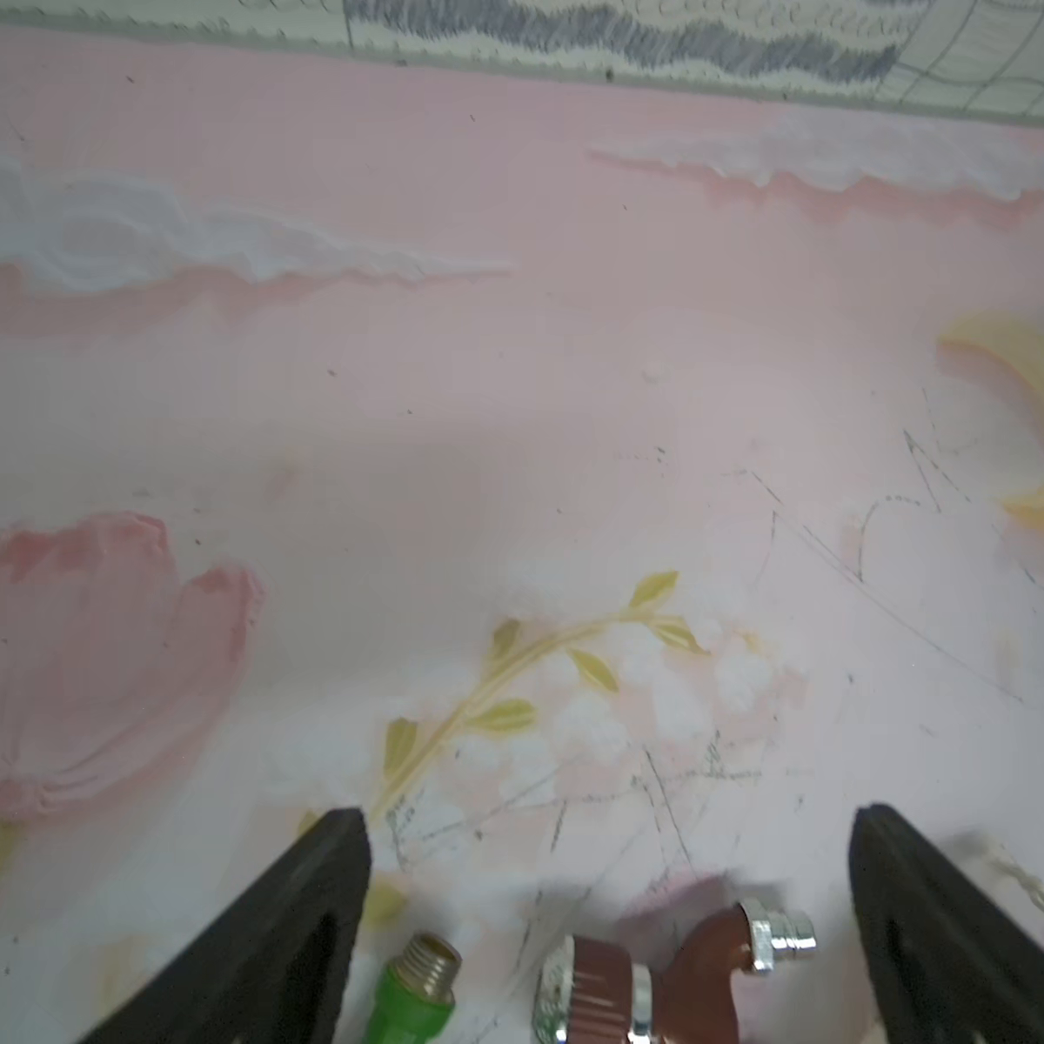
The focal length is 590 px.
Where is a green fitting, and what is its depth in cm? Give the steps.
Location: (413, 991)
Edge pixels: (379, 984), (454, 1003)
Span in pixels = √((454 - 379)² + (1003 - 984)²) = 77 px
Physical span ≈ 2.8 cm
Distance from the camera = focal length × physical span / span in pixels = 590 × 2.8 / 77 = 21.5 cm
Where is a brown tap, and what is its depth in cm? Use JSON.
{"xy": [605, 1002], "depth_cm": 20.1}
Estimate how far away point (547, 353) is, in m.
0.322
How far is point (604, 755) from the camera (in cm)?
25.7
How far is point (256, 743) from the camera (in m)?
0.231
